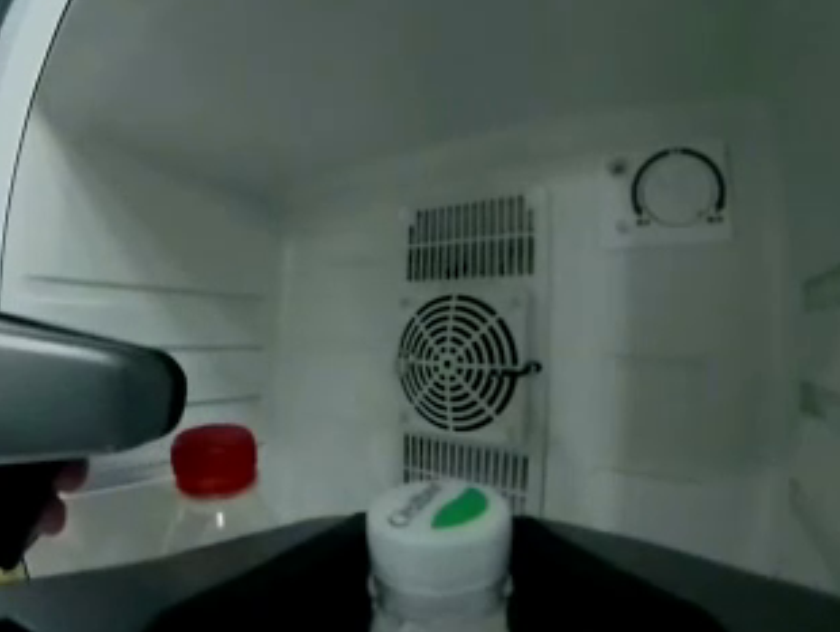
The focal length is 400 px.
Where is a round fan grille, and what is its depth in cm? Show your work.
Pixel: (467, 359)
Opposite edges: (410, 316), (506, 411)
Span in the image = √((506 - 410)² + (411 - 316)²) = 135 px
True span ≈ 8.2 cm
Distance from the camera = focal length × true span / span in the image = 400 × 8.2 / 135 = 24.3 cm
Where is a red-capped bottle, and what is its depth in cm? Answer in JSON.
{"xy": [212, 462], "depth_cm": 12.6}
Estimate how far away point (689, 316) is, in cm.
17.6
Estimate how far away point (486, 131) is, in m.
0.21
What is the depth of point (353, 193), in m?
0.29
